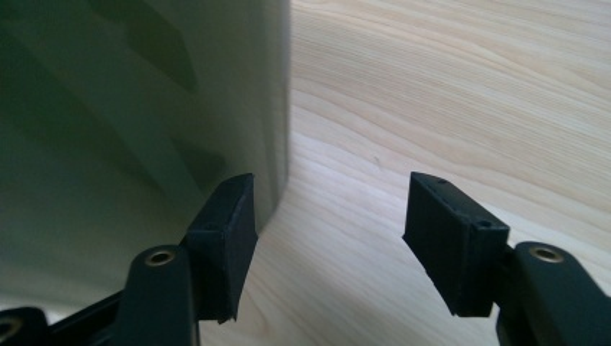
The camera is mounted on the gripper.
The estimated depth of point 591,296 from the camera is 54 mm.
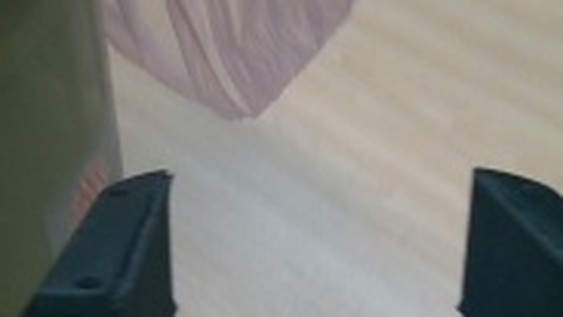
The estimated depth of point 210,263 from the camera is 293 mm.
